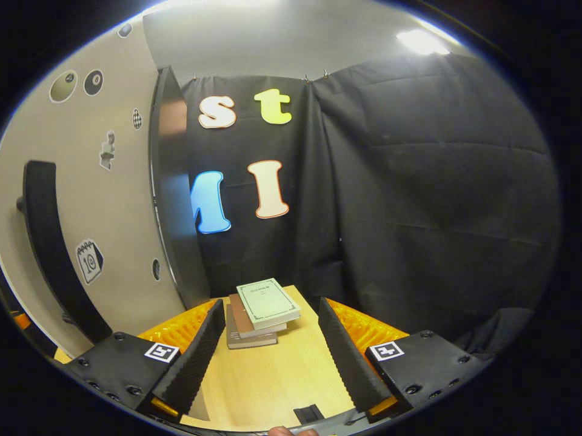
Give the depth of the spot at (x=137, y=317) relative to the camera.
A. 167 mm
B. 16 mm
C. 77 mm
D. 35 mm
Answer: A. 167 mm
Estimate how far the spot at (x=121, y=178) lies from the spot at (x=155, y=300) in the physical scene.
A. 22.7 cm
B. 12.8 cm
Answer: A. 22.7 cm
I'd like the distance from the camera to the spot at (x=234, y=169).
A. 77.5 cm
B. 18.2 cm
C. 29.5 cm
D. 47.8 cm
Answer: A. 77.5 cm
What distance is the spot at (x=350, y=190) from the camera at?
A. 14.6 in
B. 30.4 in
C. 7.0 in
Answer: B. 30.4 in
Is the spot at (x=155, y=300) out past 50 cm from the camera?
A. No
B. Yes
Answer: A. No
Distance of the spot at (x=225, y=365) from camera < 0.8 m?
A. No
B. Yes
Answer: B. Yes
